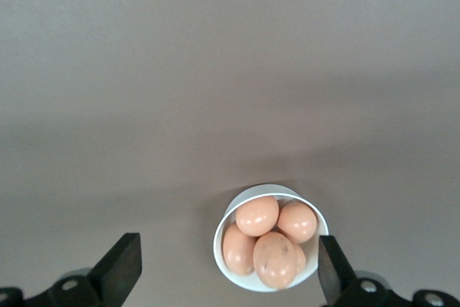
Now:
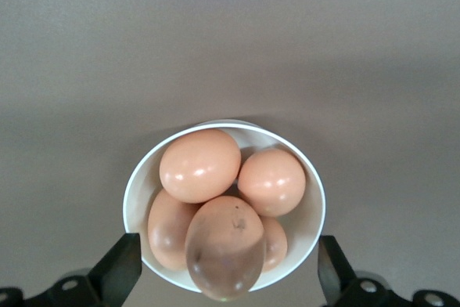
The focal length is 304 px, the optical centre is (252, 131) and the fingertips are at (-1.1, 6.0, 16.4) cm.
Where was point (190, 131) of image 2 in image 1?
[256, 198]
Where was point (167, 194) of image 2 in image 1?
[239, 231]
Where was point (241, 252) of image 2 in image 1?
[287, 264]
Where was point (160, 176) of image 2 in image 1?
[237, 222]
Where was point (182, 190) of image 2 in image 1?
[250, 229]
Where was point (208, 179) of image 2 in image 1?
[263, 223]
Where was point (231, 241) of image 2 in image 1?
[282, 257]
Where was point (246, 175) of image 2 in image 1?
[282, 219]
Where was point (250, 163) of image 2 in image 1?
[284, 212]
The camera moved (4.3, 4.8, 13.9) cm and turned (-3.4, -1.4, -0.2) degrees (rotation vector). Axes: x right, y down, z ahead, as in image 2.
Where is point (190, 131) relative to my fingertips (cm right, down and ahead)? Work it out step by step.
Same point in image 1: (256, 198)
Lens distortion: small
Corrected for the turn = (256, 198) rotated by (3.4, 1.4, 0.2) degrees = (263, 179)
Shift in x = 263 - 190 = 73 px
Pixels from centre = 263 - 252 = 11 px
Depth = (focal length * move right - pixels from centre * move ahead) / shift = (304 * 4.3 - 11 * 13.9) / 73 = (1307.2 - 152.9) / 73 = 1154.3 / 73 = 15.8 cm
Right of the camera = (x - centre x) * depth / focal length = (190 - 252) * 15.8 / 304 = -3.2 cm
Down from the camera = (y - centre y) * depth / focal length = (131 - 131) * 15.8 / 304 = 0.0 cm
Offset = (right, down, depth) - fingertips = (-3.2, 0.0, 15.8) - (-1.1, 6.0, 16.4) = (-2.1, -6.0, -0.6) cm
Between the fingers? no
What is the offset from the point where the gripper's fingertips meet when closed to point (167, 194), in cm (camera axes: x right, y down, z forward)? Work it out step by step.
Same point in image 1: (239, 231)
Lens distortion: small
Corrected for the turn = (239, 231) rotated by (3.4, 1.4, 0.2) degrees = (246, 211)
Shift in x = 246 - 167 = 79 px
Pixels from centre = 246 - 252 = -6 px
Depth = (focal length * move right - pixels from centre * move ahead) / shift = (304 * 4.3 - (-6) * 13.9) / 79 = (1307.2 - (-83.4)) / 79 = 1390.6 / 79 = 17.6 cm
Right of the camera = (x - centre x) * depth / focal length = (167 - 252) * 17.6 / 304 = -4.9 cm
Down from the camera = (y - centre y) * depth / focal length = (194 - 131) * 17.6 / 304 = 3.6 cm
Offset = (right, down, depth) - fingertips = (-4.9, 3.6, 17.6) - (-1.1, 6.0, 16.4) = (-3.8, -2.4, 1.2) cm
Between the fingers? no
